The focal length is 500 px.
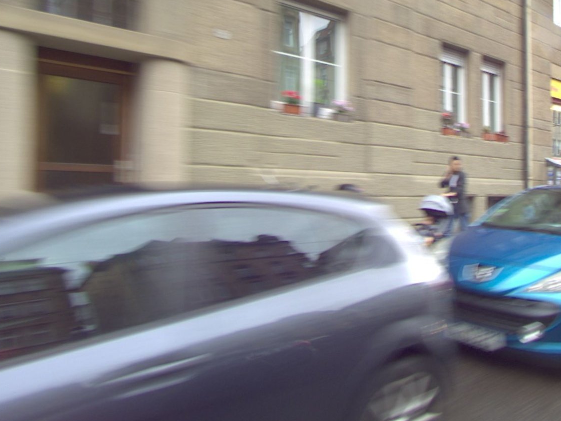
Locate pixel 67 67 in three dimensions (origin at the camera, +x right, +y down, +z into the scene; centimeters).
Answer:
(-247, -162, 608)

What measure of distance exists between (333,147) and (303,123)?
645 mm

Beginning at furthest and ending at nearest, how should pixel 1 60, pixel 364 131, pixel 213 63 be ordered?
pixel 364 131 > pixel 213 63 > pixel 1 60

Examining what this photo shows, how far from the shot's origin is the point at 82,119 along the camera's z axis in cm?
620

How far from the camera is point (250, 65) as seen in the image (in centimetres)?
697

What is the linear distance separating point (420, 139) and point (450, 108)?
106 cm

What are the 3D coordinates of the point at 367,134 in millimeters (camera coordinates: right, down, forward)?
(1483, -1245, 8280)

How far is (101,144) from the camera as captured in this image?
20.7 ft

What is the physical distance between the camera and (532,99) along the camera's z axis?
10968 millimetres

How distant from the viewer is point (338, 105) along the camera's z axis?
7.95 m

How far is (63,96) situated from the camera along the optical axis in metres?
6.07

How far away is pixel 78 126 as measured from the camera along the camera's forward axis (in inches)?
244

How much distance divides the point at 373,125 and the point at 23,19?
514 centimetres

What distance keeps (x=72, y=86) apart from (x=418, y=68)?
19.2ft

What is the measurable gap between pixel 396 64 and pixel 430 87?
3.35ft

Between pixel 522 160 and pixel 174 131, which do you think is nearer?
pixel 174 131

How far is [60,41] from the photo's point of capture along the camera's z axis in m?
5.74

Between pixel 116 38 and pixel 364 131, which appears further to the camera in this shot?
pixel 364 131

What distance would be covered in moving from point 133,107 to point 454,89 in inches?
277

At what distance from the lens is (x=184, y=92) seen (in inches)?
251

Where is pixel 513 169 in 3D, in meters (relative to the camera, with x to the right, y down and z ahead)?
(5.35, -0.89, 10.78)

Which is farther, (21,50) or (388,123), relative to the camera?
(388,123)

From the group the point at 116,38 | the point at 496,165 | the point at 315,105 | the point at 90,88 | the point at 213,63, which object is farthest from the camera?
the point at 496,165
